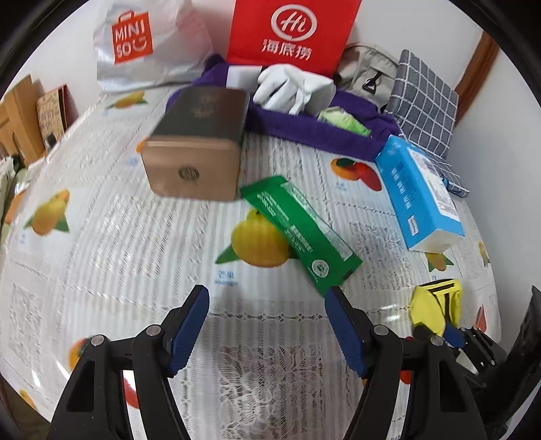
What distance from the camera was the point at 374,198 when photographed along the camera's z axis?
241 millimetres

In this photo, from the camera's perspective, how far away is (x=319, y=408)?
115mm

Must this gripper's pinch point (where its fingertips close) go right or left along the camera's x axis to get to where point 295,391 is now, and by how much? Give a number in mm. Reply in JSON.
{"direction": "right", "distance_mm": 21}

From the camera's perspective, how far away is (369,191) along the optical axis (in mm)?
244

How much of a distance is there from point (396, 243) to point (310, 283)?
12.9 cm

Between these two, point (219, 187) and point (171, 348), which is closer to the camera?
point (171, 348)

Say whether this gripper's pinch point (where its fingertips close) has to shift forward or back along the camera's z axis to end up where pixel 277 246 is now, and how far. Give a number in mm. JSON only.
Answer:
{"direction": "forward", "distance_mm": 45}

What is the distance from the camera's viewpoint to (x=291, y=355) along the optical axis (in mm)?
135

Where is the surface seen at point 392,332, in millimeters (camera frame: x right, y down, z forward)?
(51, 40, 68)

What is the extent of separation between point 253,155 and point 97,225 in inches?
7.20

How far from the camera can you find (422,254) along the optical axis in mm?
214

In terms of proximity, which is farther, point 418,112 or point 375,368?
point 418,112

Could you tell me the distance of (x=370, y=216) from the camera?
8.73 inches

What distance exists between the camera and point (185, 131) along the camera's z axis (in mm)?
135

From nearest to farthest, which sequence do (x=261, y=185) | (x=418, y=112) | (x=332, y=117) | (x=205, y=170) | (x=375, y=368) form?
(x=375, y=368)
(x=205, y=170)
(x=261, y=185)
(x=332, y=117)
(x=418, y=112)

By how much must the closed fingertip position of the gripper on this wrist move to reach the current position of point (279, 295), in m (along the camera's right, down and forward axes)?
(0.010, 0.012, 0.025)

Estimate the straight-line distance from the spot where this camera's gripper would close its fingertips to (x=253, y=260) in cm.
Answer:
3.9

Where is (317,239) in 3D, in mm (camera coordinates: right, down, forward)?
(45, 4, 185)

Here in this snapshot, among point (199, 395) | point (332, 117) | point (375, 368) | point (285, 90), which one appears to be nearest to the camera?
point (375, 368)

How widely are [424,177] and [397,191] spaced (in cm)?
4.3

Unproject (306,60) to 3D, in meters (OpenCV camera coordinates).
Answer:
(0.079, -0.348, 0.300)

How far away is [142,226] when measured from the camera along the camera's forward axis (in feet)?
0.517

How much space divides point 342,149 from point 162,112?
26.8cm

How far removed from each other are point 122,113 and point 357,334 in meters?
0.388

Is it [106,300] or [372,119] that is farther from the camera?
[372,119]

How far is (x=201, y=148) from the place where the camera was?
0.134 m

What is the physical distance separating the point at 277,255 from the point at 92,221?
0.588ft
